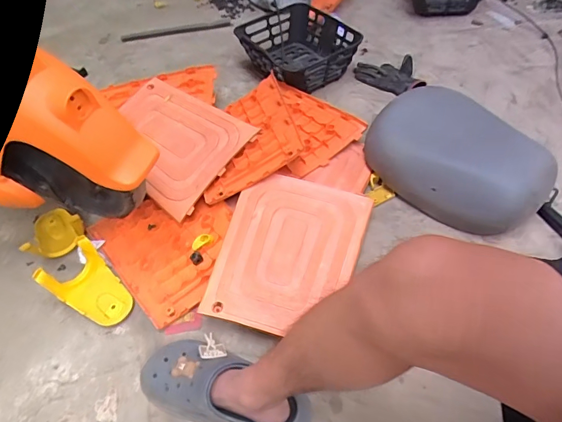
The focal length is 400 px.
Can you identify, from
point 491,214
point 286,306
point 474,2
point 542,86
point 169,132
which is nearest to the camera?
point 286,306

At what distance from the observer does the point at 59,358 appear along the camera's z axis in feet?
2.331

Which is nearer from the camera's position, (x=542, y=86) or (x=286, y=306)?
(x=286, y=306)

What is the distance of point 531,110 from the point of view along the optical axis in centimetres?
103.2

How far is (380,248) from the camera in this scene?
810mm

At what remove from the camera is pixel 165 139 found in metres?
0.901

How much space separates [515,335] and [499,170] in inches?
23.05

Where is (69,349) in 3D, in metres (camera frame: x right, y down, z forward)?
(-0.382, 0.249, 0.720)

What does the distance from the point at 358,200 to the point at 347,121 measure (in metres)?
0.232

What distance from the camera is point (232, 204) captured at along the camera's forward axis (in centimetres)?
85.6

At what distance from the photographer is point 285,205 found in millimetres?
797

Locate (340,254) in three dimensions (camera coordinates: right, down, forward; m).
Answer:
(0.112, 0.082, 0.746)

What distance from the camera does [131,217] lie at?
2.909 feet

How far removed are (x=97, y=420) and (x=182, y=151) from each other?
53.1 cm

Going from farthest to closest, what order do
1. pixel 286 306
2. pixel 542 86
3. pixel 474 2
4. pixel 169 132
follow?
1. pixel 474 2
2. pixel 542 86
3. pixel 169 132
4. pixel 286 306

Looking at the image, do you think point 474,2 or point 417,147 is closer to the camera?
point 417,147

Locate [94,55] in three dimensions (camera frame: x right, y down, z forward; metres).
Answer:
(-0.618, -0.515, 1.325)

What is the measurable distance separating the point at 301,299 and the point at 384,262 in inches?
15.22

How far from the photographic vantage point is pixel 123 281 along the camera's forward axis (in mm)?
782

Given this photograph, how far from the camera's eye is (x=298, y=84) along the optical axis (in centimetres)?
106.1

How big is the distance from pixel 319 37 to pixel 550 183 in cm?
78.4

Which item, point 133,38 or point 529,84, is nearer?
point 529,84

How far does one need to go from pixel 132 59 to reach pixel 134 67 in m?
0.047
